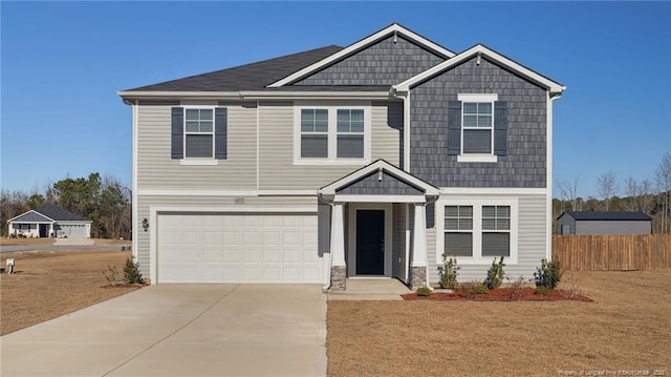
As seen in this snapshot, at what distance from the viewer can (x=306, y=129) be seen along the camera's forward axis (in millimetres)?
16875

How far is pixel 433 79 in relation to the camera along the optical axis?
53.6 feet

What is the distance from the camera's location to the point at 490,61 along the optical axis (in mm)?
16328

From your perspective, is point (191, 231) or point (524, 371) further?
point (191, 231)

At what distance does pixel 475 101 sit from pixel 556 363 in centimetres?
975

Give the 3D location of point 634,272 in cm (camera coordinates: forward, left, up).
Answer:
(2416, -1273, -357)

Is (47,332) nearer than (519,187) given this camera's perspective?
Yes

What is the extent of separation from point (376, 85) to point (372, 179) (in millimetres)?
3976

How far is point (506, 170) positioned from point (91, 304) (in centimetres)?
1149

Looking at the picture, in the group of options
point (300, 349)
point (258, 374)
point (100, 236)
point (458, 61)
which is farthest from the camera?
point (100, 236)

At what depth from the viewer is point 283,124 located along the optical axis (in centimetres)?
1688

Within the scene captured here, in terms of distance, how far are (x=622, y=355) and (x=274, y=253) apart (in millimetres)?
10428

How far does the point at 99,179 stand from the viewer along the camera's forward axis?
247ft

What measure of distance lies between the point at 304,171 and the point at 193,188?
3335 millimetres

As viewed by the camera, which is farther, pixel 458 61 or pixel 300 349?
pixel 458 61

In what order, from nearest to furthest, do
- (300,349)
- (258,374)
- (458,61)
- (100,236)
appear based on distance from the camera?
(258,374) < (300,349) < (458,61) < (100,236)

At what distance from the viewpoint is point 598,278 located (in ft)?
68.4

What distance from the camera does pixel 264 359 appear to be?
8.14 m

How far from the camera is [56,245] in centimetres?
5400

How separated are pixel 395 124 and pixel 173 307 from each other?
8254 millimetres

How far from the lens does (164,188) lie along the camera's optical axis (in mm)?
16844

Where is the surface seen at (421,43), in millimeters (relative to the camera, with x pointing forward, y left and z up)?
(18047, -2749, 4598)

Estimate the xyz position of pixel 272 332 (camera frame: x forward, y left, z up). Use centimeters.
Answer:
(1006, 112, -255)
